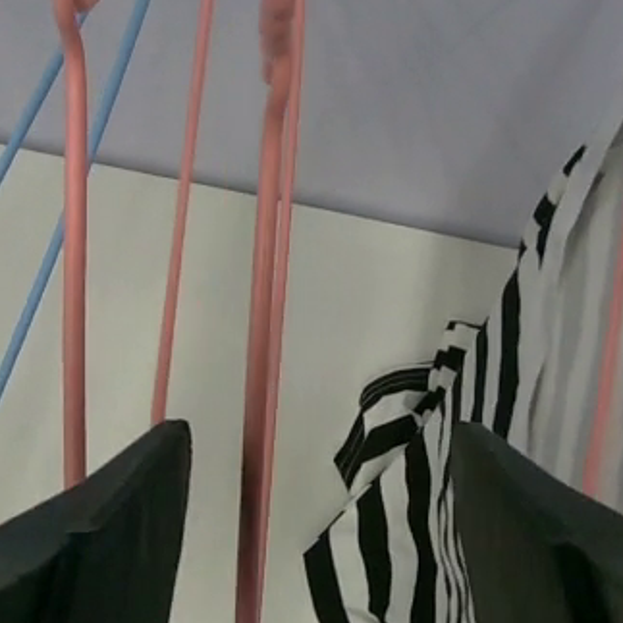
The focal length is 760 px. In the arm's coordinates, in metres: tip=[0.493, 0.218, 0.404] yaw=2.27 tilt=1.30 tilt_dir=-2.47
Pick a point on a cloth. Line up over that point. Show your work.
Cloth: pixel (519, 371)
Spot straight below the gripper: (280, 610)
Gap right in the picture ≈ 0.102 m
Gap up in the picture ≈ 0.084 m
Picture right, in the arm's axes = (cos(yaw), sin(yaw)) = (cos(2.27), sin(2.27)) = (-0.644, 0.765)
Picture up, in the arm's axes = (-sin(yaw), cos(yaw)) = (-0.765, -0.644)
Move = gap right × picture right + gap up × picture up = 0.102 × (-0.644, 0.765) + 0.084 × (-0.765, -0.644) = (-0.130, 0.024) m
New position = tip + move = (0.493, 0.218) + (-0.130, 0.024) = (0.363, 0.242) m
Length of the move = √((-0.130)² + 0.024²) = 0.132 m
Lined up already (within 0.02 m)? 0.132 ≥ 0.02, so no
